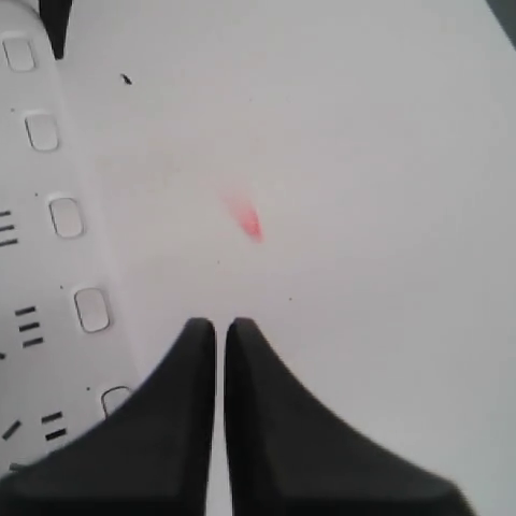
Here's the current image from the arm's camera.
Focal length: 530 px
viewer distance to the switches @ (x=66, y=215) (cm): 23.0
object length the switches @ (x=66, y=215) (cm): 1.8
